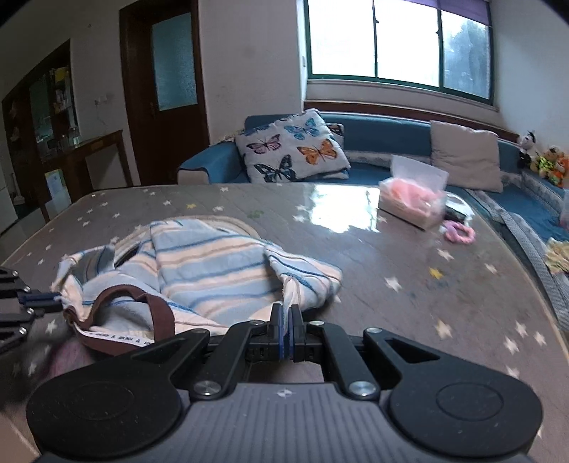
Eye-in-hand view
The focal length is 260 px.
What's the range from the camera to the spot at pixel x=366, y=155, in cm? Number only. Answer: 176.5
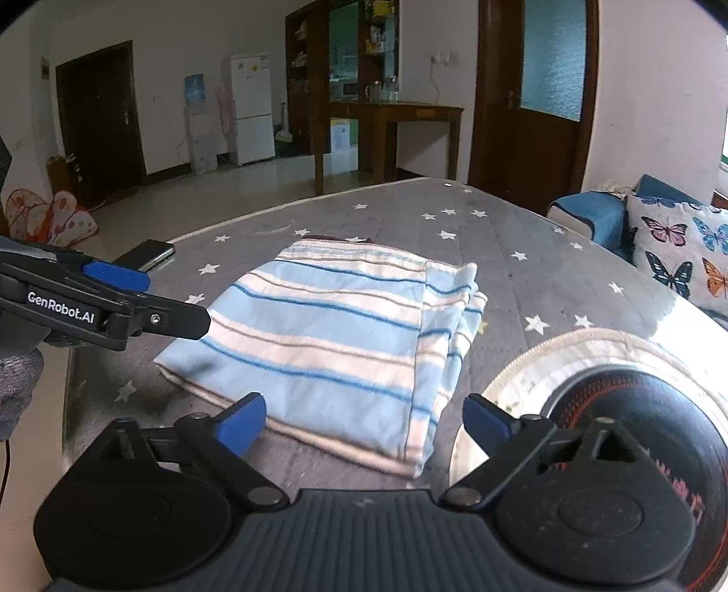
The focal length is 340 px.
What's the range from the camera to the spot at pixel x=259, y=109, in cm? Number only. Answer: 344.1
